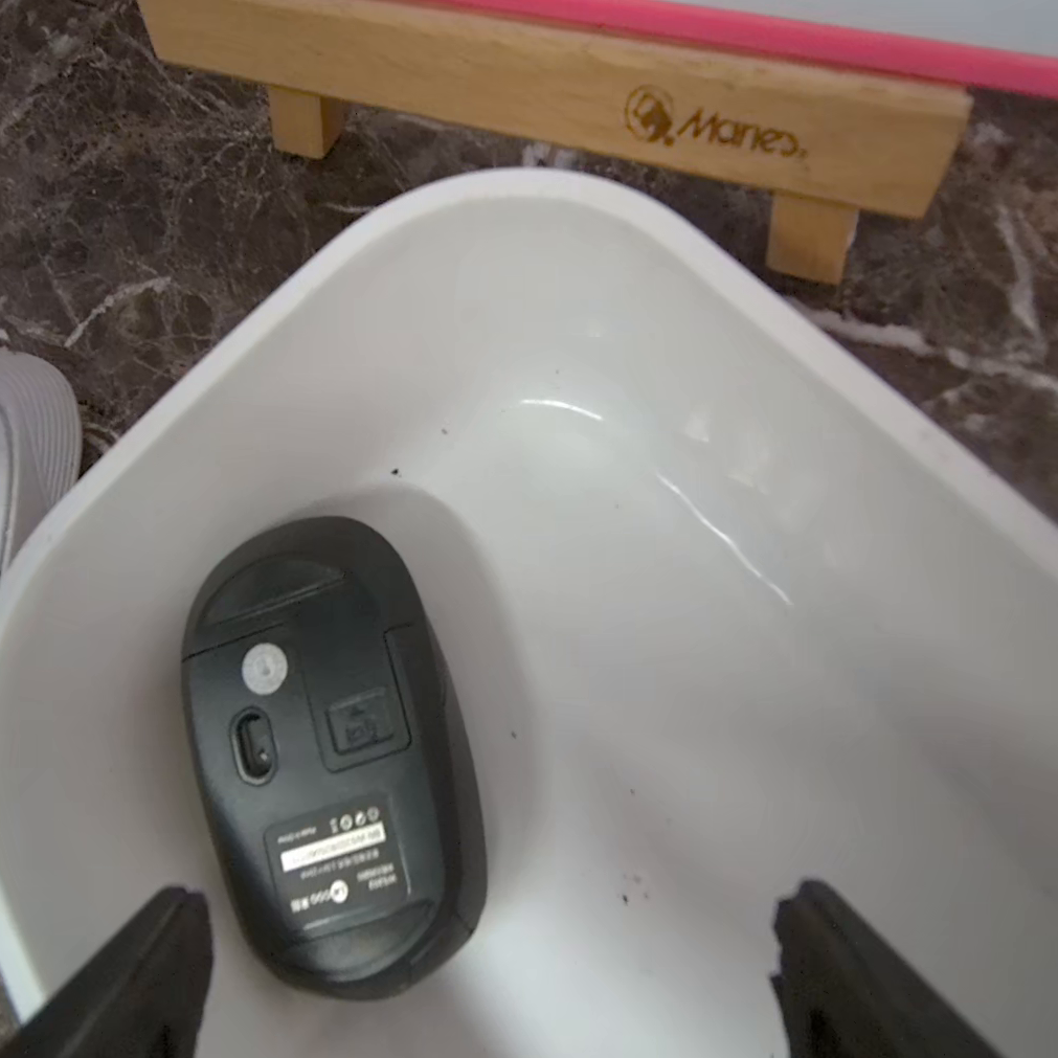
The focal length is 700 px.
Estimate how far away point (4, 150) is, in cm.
26.1
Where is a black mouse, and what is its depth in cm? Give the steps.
Pixel: (317, 693)
Opposite edges: (200, 791), (464, 730)
Size in the image = √((464 − 200)² + (791 − 730)²) = 271 px
Real size ≈ 5.8 cm
Depth = focal length × real size ÷ size in the image = 700 × 5.8 ÷ 271 = 15.0 cm
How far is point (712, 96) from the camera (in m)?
0.138
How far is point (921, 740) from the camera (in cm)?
15.5
